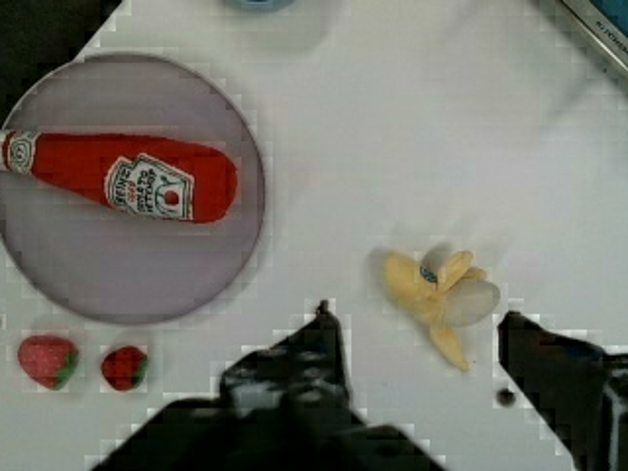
camera depth of pixel 483,432 (millimeters): 570
pixel 577,61 observed depth (millimeters): 581
pixel 577,61–pixel 36,108 distance (millimeters): 518
depth of pixel 350,175 (millimeters): 587
measured depth of pixel 210,285 (millimeters): 583
estimated depth of pixel 558,106 (millimeters): 580
